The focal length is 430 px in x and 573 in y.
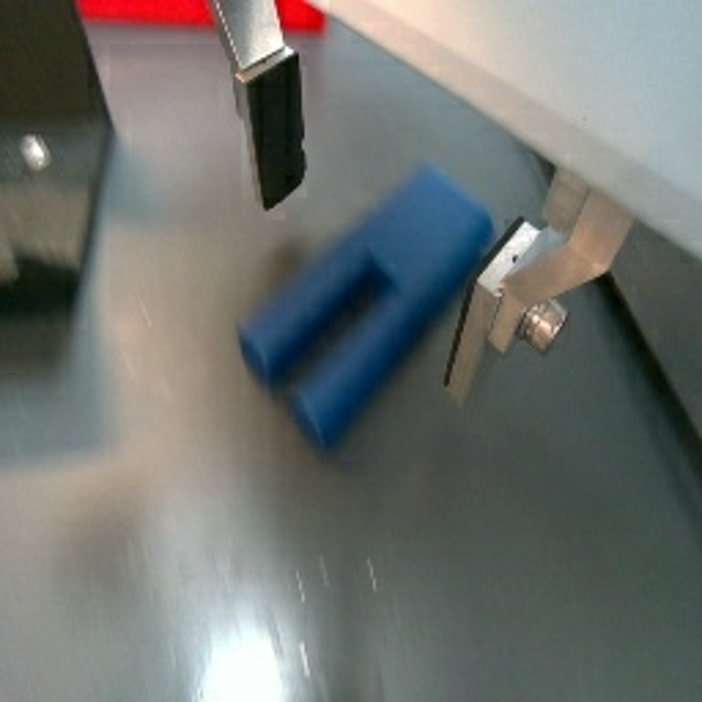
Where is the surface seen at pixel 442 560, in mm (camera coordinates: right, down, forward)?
(29, 46, 123)

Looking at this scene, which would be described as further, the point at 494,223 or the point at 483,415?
the point at 494,223

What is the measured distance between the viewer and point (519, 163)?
21.4 centimetres

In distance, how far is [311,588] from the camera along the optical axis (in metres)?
0.118

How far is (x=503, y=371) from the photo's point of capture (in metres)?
0.155

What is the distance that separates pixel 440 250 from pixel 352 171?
0.064 meters

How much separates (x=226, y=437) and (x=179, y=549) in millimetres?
28

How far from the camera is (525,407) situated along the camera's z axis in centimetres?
14.9

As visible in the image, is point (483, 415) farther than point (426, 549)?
Yes

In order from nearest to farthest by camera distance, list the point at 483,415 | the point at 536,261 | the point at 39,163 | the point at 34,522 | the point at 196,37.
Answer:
the point at 536,261, the point at 34,522, the point at 483,415, the point at 39,163, the point at 196,37

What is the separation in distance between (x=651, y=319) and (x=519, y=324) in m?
0.084

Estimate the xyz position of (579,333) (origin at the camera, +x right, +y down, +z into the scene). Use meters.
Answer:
(0.092, -0.005, 0.166)

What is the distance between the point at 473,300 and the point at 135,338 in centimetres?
11.5

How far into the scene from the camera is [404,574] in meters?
0.121

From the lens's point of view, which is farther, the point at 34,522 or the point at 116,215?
the point at 116,215

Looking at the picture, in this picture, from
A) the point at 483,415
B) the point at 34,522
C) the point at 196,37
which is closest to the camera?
the point at 34,522

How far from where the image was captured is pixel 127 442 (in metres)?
0.133

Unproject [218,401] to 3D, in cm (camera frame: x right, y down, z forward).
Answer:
(-4.1, 1.3, 14.2)

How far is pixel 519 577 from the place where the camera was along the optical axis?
12.3 centimetres

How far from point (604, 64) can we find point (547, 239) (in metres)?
0.044

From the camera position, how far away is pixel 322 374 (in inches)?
5.21

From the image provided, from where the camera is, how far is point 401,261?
0.155 m

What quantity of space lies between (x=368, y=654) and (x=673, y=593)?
3.55 inches
